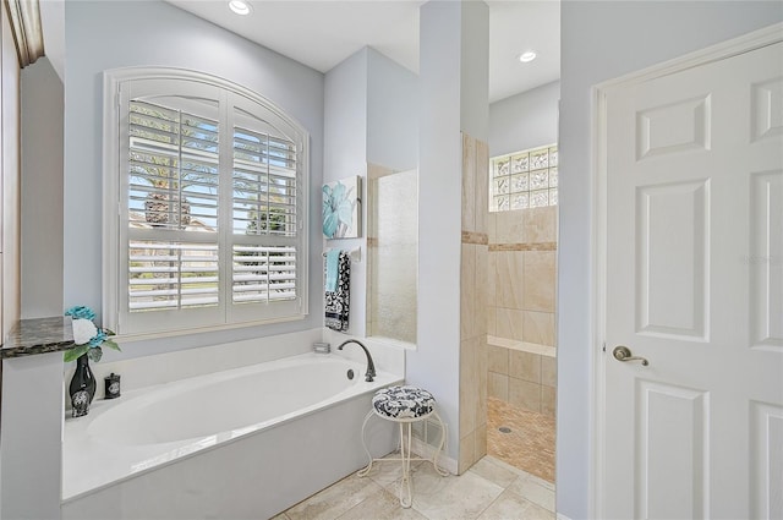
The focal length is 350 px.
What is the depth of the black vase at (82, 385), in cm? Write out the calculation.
Edge pixels: (82, 355), (82, 416)
True size ≈ 33.7 cm
Apparent size = 416 - 355 = 61 px
Distance from the camera = focal length × true size / apparent size = 350 × 33.7 / 61 = 193.4 cm
